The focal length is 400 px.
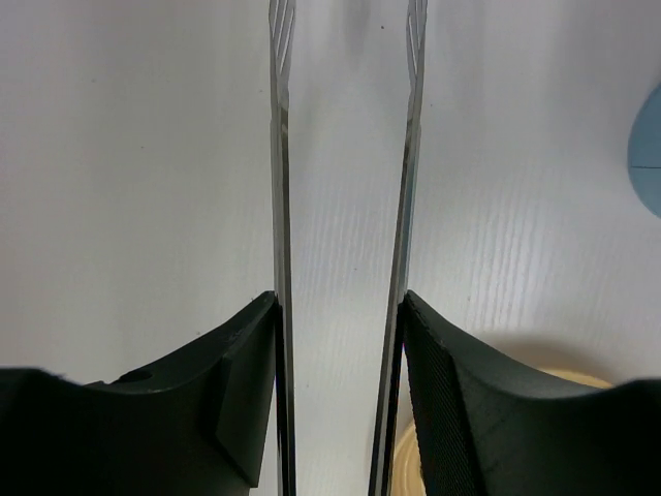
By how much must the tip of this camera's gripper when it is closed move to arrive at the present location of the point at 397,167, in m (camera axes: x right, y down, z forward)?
(0.038, -0.071, 0.108)

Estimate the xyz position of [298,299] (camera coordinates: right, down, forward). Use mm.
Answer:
(-25, 35, 280)

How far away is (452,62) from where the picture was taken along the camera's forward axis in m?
0.24

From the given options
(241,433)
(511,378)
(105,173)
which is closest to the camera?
(511,378)

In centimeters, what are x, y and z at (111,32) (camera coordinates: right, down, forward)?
(-14.2, -13.6, 25.2)

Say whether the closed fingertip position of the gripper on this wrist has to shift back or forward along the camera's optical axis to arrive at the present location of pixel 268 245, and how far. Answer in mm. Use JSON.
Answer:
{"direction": "forward", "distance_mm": 124}

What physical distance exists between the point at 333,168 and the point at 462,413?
20.5cm

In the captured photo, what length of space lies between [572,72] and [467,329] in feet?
0.57

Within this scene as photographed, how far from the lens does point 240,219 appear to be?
27.1 centimetres

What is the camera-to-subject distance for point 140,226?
0.28 m

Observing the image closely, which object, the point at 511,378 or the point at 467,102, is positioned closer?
the point at 511,378

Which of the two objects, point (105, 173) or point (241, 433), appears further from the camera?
point (105, 173)

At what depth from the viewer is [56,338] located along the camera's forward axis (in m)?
0.30

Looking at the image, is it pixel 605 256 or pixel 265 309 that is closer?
pixel 265 309

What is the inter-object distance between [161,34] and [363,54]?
0.416 feet

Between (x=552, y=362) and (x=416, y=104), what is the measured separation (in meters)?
0.20

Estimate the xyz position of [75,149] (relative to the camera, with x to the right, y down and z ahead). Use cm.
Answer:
(-17.5, -6.7, 26.9)

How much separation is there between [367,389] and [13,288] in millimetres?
269

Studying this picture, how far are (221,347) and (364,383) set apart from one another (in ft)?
0.71

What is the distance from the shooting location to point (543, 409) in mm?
45

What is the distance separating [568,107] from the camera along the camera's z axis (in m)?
0.24

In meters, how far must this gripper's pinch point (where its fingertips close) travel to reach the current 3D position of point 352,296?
0.13

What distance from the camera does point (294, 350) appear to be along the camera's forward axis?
0.29 m

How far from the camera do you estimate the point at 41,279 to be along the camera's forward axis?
29.0 cm

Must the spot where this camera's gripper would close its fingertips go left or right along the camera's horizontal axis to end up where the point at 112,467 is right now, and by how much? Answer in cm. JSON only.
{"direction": "left", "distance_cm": 2.8}

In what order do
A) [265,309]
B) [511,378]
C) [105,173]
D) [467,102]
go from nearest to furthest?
1. [511,378]
2. [265,309]
3. [467,102]
4. [105,173]

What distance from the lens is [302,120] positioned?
25.5cm
